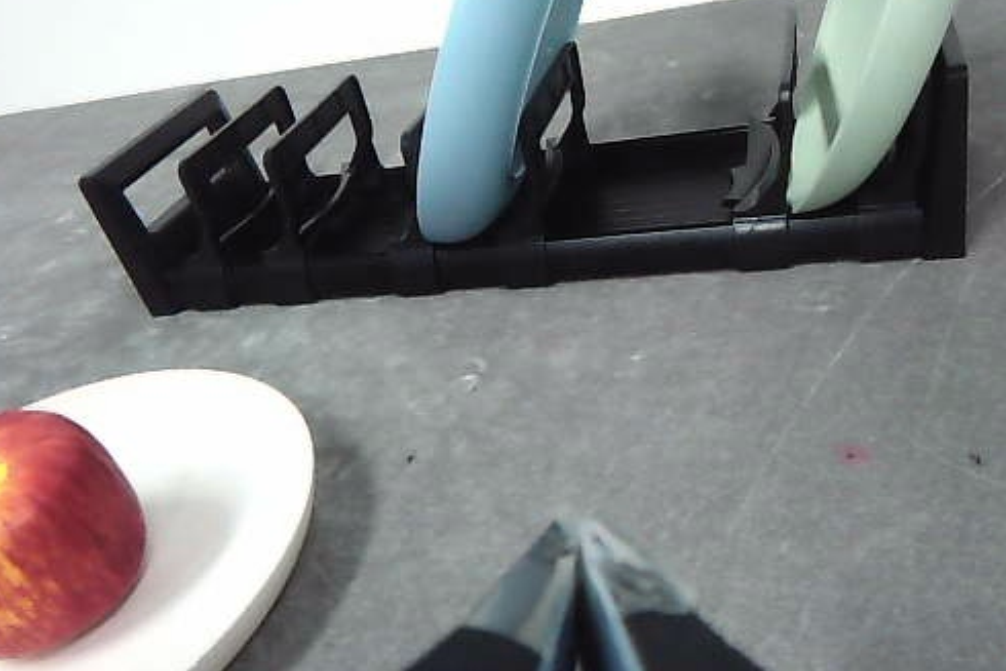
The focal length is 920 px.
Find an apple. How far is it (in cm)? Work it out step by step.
Pixel: (27, 520)
Endpoints: (26, 411), (26, 655)
Size in pixels = 655 − 411 = 244 px
Real size ≈ 7.5 cm
Distance = focal length × real size ÷ size in pixels = 920 × 7.5 ÷ 244 = 28.3 cm
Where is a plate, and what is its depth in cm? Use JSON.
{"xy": [210, 448], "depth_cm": 36.1}
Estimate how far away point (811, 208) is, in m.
0.387
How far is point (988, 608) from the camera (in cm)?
24.5
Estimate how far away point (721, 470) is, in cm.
30.8
